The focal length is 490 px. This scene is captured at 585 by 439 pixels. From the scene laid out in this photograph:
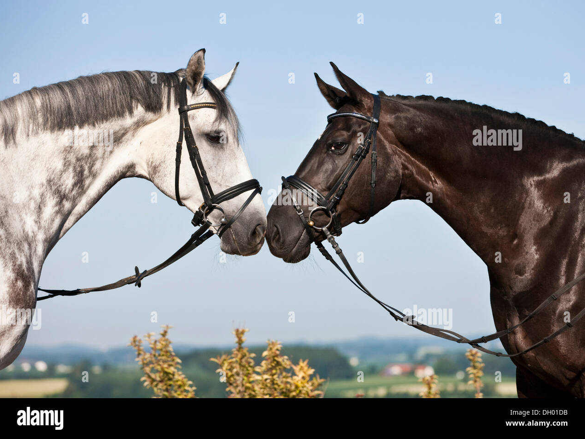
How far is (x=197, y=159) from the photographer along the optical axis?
391cm

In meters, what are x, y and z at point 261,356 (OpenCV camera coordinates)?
(-0.48, 2.14, 7.59)

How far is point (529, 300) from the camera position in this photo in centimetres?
378

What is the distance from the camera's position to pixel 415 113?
13.4 ft

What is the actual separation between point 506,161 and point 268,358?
4.88 meters

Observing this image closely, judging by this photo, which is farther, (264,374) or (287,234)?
(264,374)

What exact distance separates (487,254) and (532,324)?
629mm

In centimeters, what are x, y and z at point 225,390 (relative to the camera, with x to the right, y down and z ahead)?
(-103, 264, 752)

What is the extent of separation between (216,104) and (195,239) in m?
1.18

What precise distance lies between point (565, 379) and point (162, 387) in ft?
19.0

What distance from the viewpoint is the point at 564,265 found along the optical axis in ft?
12.1

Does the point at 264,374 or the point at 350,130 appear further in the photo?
the point at 264,374

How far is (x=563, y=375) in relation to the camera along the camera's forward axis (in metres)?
3.59

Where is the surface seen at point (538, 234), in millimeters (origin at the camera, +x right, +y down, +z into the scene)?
(1929, 117, 3806)

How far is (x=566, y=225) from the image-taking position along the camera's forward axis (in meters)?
3.75

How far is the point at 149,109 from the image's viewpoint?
12.9 feet

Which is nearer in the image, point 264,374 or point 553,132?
point 553,132

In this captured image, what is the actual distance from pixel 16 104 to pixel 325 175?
238 cm

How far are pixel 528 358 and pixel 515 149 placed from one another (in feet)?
5.46

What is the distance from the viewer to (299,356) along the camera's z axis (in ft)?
25.9

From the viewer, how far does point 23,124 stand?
351cm
